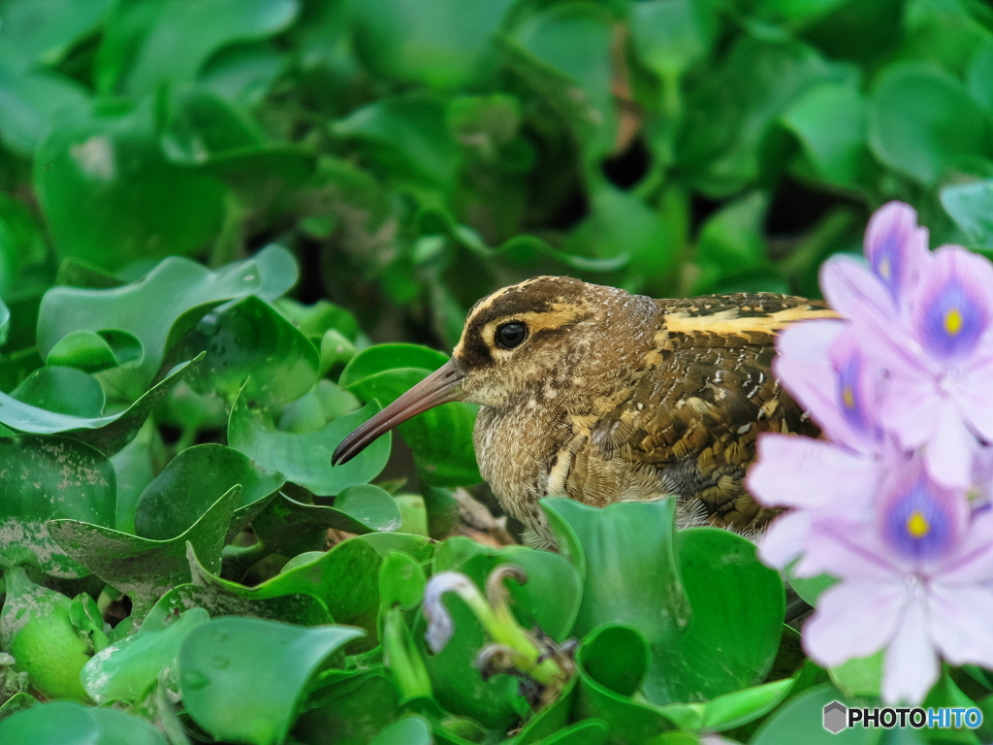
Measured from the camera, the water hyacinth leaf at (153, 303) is 22.0 inches away.
